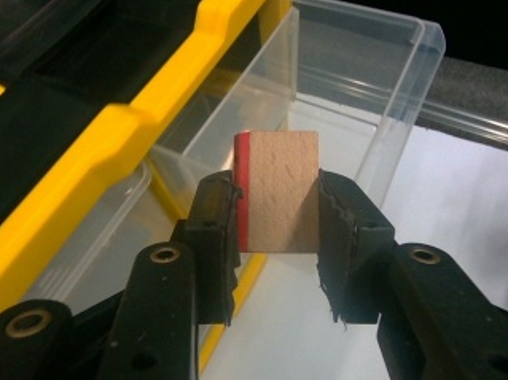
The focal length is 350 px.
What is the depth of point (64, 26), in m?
0.19
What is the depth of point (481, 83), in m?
1.20
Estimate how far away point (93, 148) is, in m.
0.13
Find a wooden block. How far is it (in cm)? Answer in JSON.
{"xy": [276, 169], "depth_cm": 9.0}
